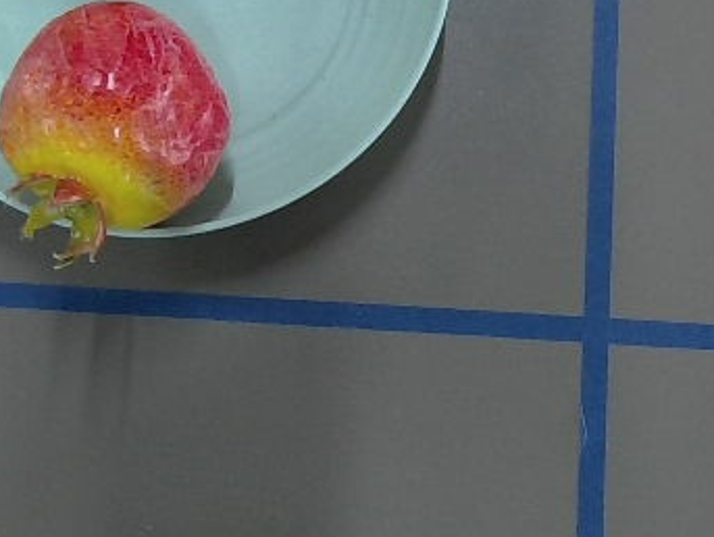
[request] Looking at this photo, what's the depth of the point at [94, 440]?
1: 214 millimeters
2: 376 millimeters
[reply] 2
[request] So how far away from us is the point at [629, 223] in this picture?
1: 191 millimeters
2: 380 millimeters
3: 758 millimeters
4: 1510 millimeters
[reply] 2
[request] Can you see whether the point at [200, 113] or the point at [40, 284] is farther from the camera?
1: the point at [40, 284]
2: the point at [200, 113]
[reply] 1
